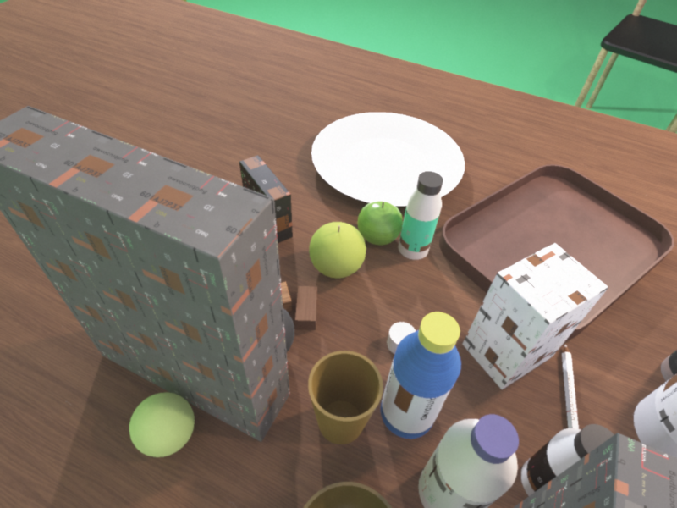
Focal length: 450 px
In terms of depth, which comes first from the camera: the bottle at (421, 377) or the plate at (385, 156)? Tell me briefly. The bottle, it seems.
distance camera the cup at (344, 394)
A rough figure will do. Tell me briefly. Maybe 18 inches.
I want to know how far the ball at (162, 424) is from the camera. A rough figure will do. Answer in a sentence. The ball at (162, 424) sits about 16 inches away.
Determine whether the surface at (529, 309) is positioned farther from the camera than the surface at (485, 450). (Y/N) Y
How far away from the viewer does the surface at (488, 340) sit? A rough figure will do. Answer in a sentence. That's 19 inches.
